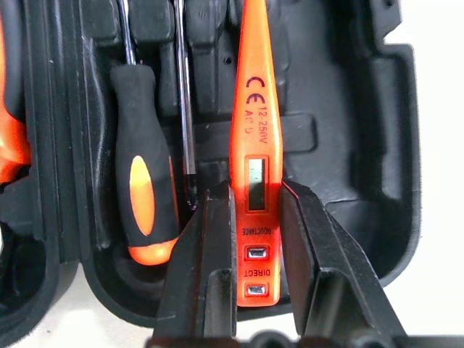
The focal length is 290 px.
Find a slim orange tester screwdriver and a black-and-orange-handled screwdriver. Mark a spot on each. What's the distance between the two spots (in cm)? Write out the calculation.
Slim orange tester screwdriver: pixel (252, 130), depth ≈ 9.0 cm
Black-and-orange-handled screwdriver: pixel (144, 196), depth ≈ 11.3 cm
Difference across the image ≈ 4.6 cm
Depth difference = 11.3 - 9.0 = 2.3 cm
Total distance = √(difference across the image² + depth difference²) = √(4.6² + 2.3²) = 5.1 cm
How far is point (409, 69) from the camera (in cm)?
12.5
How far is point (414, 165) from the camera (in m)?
0.123
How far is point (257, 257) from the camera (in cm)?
9.7
